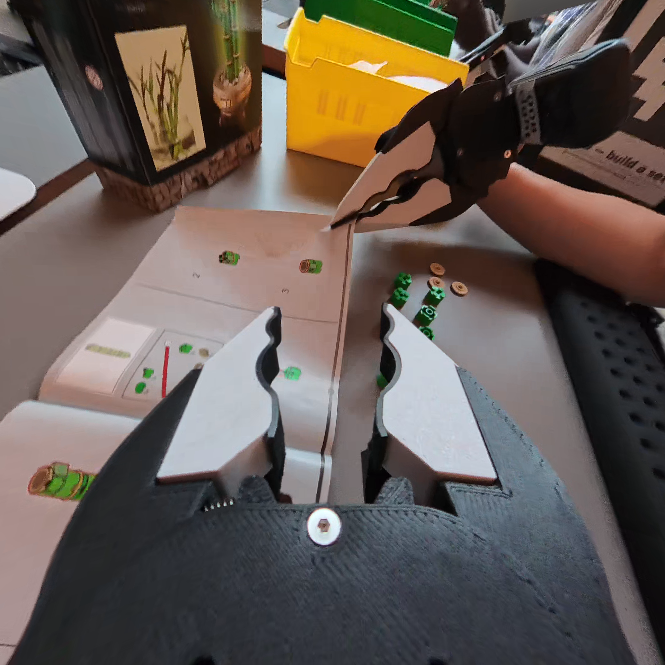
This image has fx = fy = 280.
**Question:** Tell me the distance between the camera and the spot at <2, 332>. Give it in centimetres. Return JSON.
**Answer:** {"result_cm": 17.8}

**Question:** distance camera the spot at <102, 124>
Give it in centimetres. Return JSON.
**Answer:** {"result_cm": 21.2}

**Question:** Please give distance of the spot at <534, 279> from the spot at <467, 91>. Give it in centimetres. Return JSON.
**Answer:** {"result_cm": 23.8}

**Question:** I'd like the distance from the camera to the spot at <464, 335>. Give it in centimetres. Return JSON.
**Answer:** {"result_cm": 26.9}

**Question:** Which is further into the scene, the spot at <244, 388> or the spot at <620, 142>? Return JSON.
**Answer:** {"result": "spot at <620, 142>"}

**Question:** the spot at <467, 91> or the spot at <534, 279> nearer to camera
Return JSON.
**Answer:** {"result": "spot at <467, 91>"}

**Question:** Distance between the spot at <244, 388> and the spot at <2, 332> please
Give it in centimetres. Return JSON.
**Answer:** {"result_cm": 20.7}

